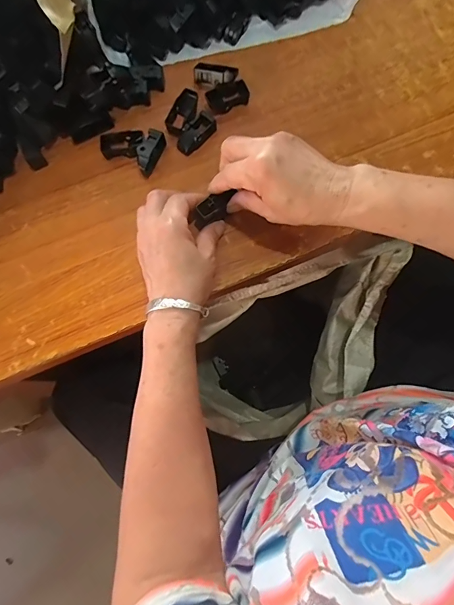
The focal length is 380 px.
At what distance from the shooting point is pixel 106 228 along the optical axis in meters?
0.423

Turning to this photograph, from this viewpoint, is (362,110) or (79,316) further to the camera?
(362,110)

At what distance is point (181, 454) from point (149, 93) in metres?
0.408

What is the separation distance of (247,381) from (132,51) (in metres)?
0.618

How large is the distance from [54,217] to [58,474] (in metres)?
0.843

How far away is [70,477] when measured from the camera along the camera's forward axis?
1021mm

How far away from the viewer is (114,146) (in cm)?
43.8

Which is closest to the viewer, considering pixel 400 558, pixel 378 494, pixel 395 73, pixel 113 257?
pixel 400 558

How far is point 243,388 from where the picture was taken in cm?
81.2

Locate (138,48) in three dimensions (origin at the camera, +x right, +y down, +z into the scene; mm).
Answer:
(-107, -306, 455)

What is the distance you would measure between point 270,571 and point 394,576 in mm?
70

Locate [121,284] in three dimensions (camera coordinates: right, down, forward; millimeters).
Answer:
(-114, -19, 408)

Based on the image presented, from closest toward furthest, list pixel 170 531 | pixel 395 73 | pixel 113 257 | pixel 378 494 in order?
pixel 378 494 → pixel 170 531 → pixel 113 257 → pixel 395 73

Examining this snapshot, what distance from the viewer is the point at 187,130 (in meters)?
0.431

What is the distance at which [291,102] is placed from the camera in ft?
1.485

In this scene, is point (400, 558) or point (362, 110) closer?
point (400, 558)

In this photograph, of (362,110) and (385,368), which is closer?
(362,110)

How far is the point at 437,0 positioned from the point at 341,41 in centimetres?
13.6

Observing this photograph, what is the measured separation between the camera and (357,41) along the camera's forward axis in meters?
0.468

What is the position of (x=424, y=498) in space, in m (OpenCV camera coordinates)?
(0.121, 0.120, 0.232)

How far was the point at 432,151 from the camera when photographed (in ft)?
1.428

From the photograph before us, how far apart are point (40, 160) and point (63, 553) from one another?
97.1 cm

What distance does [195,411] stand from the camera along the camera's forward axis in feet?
1.091
